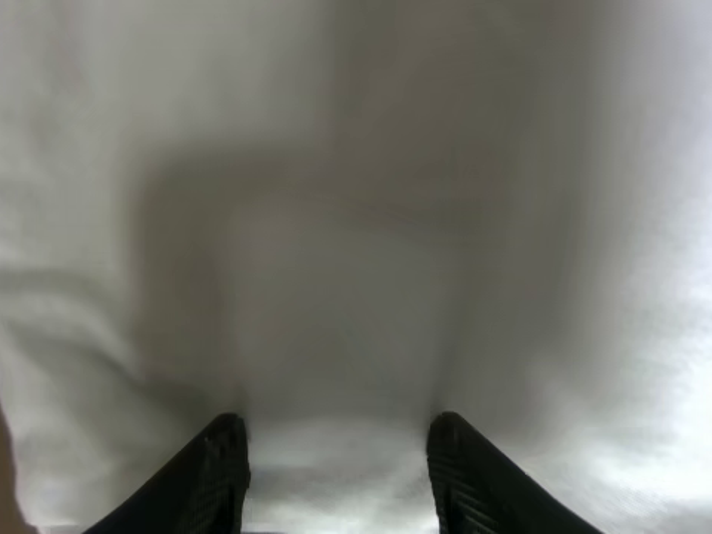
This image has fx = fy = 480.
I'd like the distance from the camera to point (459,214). About 0.093 m.
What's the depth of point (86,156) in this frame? About 0.084 m.
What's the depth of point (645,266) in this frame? About 0.096 m.
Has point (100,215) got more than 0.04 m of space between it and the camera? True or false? True.
